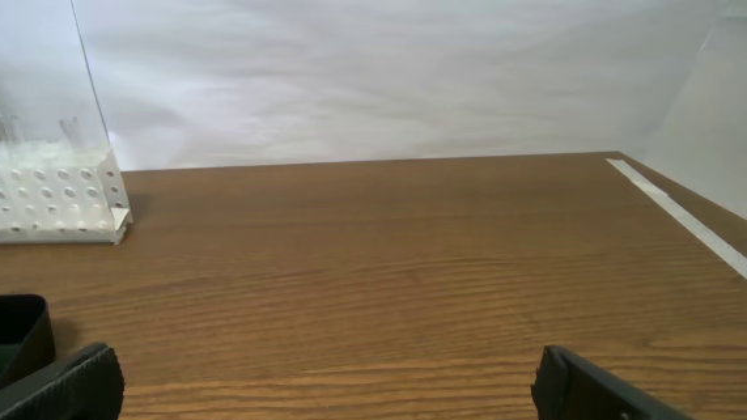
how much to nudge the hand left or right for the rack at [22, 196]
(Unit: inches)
Left: 12.4 inches.
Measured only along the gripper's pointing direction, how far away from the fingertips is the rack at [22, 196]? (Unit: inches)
11.0 inches.
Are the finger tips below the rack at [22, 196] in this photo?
Yes.
